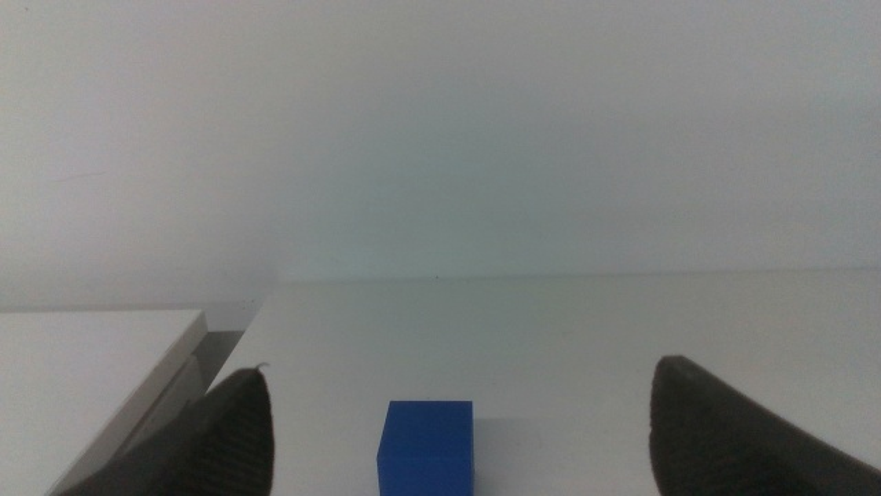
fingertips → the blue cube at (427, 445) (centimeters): 24.1
